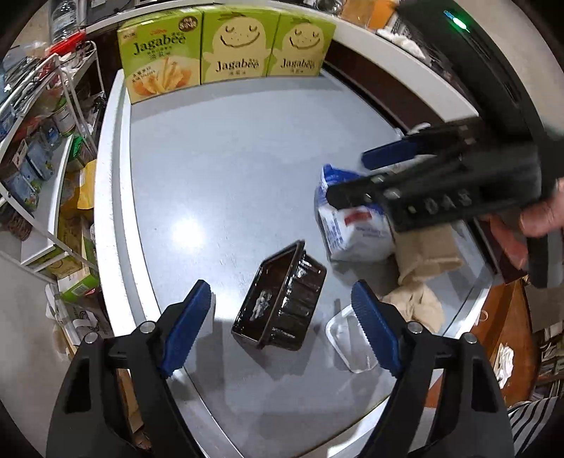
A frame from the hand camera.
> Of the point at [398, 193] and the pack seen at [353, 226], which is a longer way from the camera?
the pack seen at [353, 226]
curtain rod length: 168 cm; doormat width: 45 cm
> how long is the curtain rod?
168 cm
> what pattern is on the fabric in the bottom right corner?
black and white stripes
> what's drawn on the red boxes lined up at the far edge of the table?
the boxes are green, not red; they have carrots and smiley faces
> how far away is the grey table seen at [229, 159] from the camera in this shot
18.4 cm
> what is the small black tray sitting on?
the grey table
